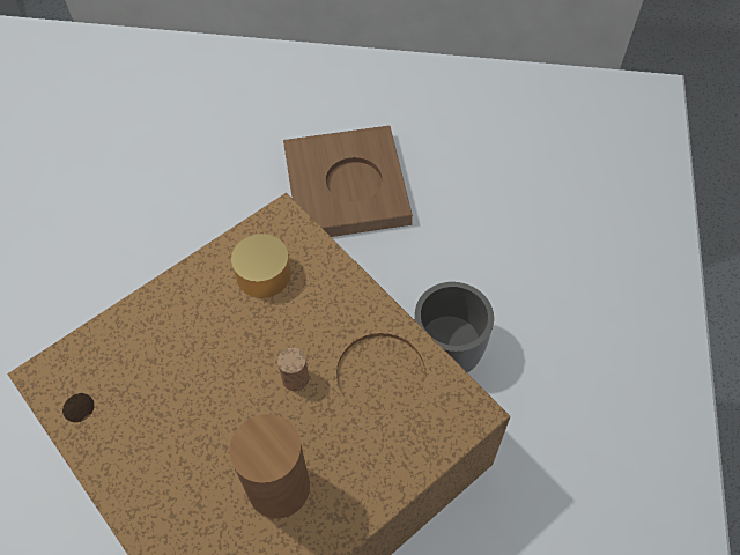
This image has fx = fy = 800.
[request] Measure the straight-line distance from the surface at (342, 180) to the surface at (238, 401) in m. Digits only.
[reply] 0.188
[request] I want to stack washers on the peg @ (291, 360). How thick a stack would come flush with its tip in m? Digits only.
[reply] 0.019
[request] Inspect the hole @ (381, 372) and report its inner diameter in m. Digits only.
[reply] 0.041
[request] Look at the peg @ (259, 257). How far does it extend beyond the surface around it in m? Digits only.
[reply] 0.016
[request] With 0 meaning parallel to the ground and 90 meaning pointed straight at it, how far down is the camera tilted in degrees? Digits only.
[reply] 58
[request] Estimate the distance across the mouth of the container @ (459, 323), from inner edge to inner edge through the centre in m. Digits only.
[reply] 0.035
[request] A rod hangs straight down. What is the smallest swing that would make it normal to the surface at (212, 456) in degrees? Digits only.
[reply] 0
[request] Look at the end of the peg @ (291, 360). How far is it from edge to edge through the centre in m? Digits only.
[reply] 0.012
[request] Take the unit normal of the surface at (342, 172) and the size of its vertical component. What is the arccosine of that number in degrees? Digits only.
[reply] 1
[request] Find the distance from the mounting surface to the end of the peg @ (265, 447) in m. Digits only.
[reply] 0.049
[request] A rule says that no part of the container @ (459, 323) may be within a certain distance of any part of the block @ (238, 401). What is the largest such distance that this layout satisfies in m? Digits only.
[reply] 0.009
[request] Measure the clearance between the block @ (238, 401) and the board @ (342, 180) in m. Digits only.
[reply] 0.013
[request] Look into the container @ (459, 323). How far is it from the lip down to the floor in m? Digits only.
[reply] 0.030
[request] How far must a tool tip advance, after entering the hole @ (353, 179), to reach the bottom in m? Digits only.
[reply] 0.005
